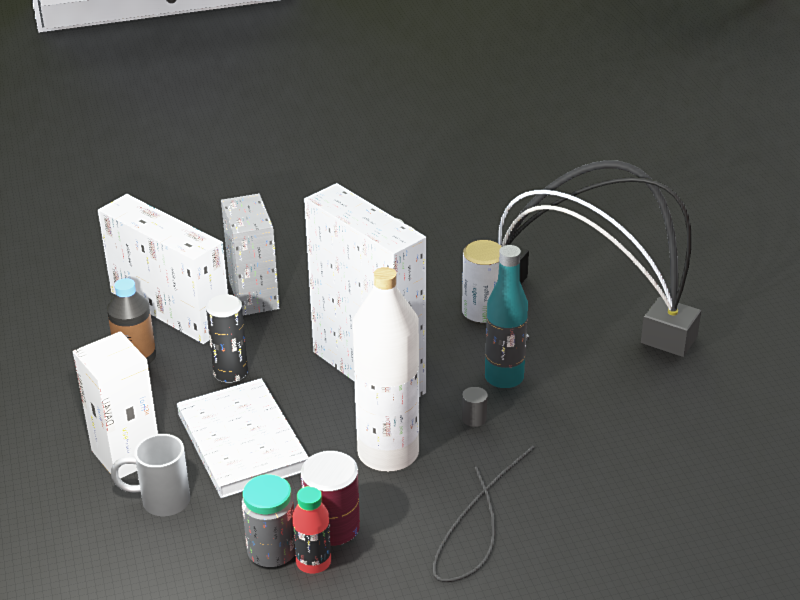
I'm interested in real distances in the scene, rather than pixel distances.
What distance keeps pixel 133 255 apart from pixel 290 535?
0.622m

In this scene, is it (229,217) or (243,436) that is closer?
(243,436)

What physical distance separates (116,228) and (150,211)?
0.196 ft

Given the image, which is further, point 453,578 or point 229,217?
point 229,217

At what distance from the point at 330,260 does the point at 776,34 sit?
1.478 metres

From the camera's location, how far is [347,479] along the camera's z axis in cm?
180.9

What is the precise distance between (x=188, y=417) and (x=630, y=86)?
1301mm

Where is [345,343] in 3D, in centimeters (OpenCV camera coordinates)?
(-8.2, 6.5, 210.9)

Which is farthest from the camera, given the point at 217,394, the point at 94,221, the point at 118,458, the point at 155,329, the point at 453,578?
the point at 94,221

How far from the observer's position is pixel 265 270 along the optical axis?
2234 mm

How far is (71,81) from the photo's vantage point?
2.926 meters

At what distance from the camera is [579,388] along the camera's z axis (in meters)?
2.119

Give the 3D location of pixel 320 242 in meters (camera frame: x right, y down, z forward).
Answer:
(-0.116, -0.084, 2.043)

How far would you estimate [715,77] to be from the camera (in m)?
2.913

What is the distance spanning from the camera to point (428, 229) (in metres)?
2.469

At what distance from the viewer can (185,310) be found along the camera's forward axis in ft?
7.220

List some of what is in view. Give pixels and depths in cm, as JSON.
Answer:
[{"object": "mug", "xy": [158, 474], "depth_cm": 186.6}, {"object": "bottle", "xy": [506, 323], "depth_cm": 204.8}]

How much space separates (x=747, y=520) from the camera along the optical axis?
1.896 m
